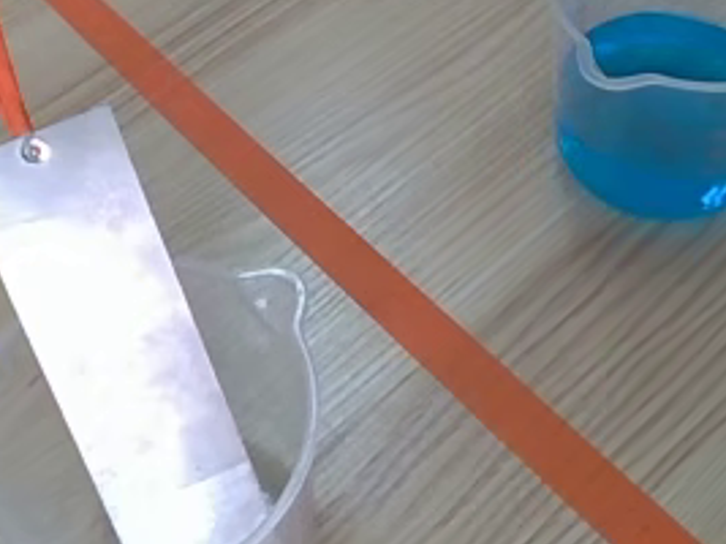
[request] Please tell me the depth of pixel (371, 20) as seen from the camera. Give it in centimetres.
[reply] 45.6
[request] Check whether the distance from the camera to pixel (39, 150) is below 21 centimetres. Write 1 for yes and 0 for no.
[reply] 0
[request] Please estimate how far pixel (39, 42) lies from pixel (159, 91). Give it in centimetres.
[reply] 6.7
